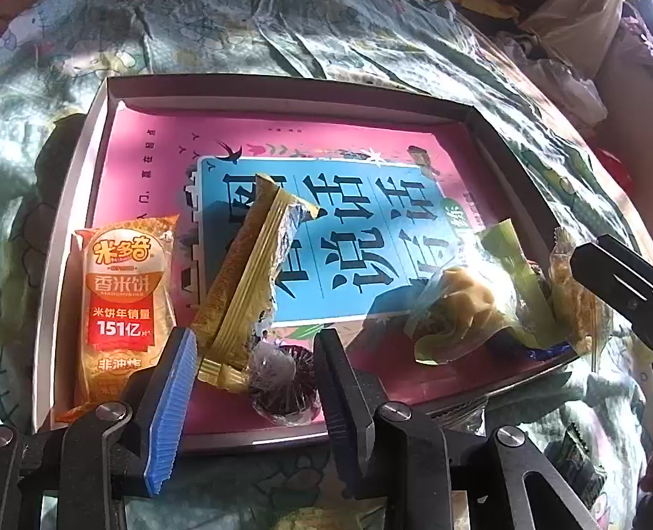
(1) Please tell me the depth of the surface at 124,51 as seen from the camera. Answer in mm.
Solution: 266 mm.
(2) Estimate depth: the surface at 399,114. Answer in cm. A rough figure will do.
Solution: 29 cm.
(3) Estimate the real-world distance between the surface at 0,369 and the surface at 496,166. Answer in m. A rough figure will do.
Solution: 0.35 m.
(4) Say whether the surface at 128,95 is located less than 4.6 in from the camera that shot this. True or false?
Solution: False.
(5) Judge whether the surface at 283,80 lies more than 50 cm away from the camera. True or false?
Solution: False.
